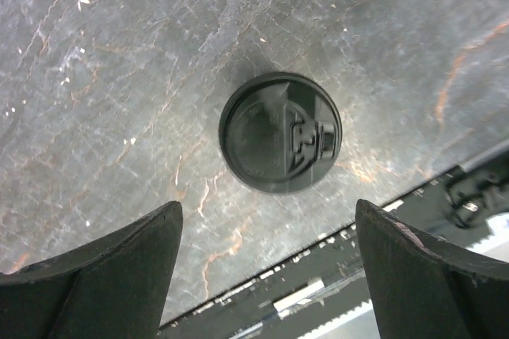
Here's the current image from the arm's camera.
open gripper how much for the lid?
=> about 85 millimetres
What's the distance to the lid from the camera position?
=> about 214 millimetres
